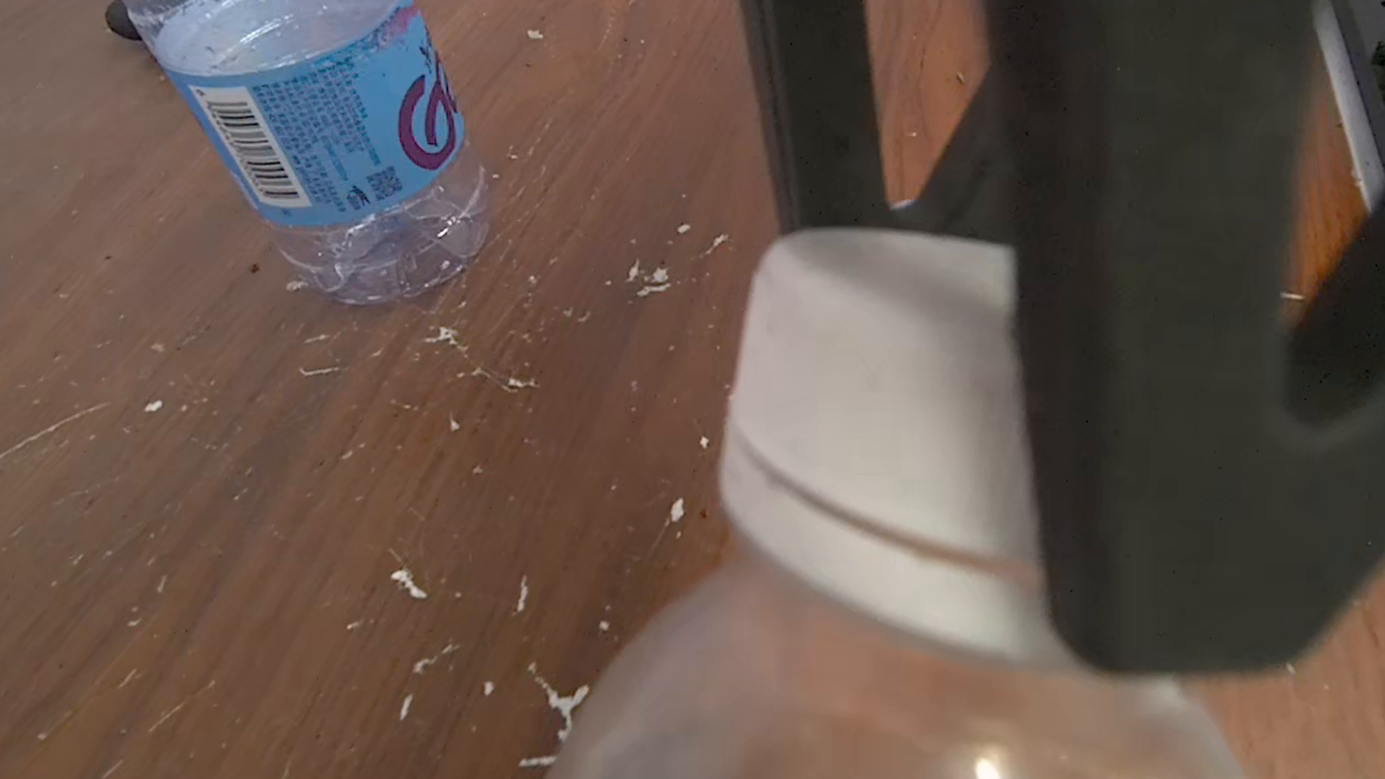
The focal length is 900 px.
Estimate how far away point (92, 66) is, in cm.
43.8
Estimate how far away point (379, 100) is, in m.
0.259
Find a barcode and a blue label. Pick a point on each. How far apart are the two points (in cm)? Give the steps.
Barcode: pixel (243, 132), depth ≈ 25.5 cm
Blue label: pixel (340, 126), depth ≈ 25.7 cm
Gap across the image ≈ 2.7 cm
Depth gap = 25.7 - 25.5 = 0.2 cm
Total distance = √(gap across the image² + depth gap²) = √(2.7² + 0.2²) = 2.7 cm
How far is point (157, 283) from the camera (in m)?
0.322
